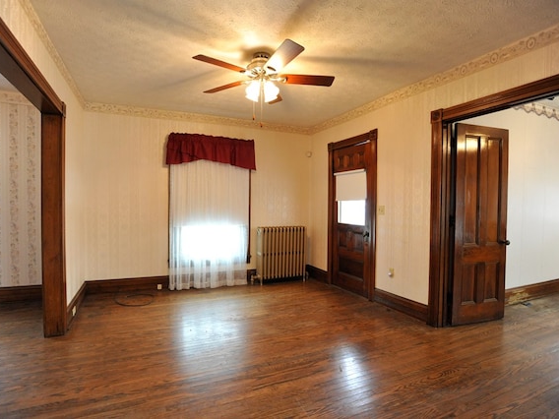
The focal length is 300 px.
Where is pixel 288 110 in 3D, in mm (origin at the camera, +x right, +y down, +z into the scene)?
(130, -1431, 4352)

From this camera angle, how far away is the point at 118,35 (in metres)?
2.39

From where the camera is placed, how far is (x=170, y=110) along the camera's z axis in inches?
172

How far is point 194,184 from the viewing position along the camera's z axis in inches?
178

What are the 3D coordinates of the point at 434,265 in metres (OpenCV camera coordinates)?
(1.65, 0.59, 3.28)

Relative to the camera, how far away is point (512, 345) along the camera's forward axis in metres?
2.88

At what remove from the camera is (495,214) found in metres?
3.47

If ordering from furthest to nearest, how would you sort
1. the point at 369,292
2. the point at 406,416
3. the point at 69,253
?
the point at 369,292 → the point at 69,253 → the point at 406,416

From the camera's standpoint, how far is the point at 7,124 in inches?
147

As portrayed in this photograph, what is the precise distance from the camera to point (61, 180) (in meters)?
2.77

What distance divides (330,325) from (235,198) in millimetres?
2454

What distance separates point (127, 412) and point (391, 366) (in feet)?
6.39

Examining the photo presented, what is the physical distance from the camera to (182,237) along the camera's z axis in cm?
448

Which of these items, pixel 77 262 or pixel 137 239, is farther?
pixel 137 239

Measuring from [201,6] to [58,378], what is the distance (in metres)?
2.86

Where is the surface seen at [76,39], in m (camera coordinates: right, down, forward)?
(-1.70, -1.42, 2.44)

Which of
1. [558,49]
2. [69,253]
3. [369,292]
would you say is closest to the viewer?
[558,49]

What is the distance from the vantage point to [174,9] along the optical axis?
2077 mm

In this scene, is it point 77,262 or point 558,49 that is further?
point 77,262

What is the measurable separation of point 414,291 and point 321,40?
2.83 m

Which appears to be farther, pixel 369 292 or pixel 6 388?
pixel 369 292

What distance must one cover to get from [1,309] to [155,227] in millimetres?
1989

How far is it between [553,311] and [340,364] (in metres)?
3.15
